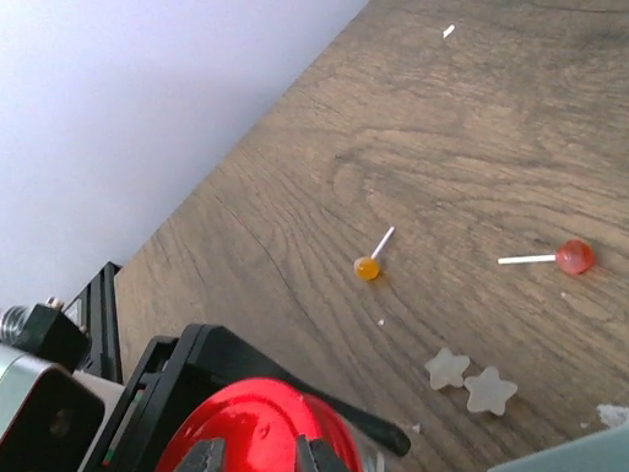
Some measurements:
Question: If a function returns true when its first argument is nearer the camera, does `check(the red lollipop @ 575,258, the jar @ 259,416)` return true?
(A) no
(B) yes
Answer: A

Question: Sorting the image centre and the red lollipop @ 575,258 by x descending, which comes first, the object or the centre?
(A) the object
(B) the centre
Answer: A

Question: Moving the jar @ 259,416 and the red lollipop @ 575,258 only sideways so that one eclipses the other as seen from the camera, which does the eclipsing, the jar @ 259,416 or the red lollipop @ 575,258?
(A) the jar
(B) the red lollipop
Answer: A

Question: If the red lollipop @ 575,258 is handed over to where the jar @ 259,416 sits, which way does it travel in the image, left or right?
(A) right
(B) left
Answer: B

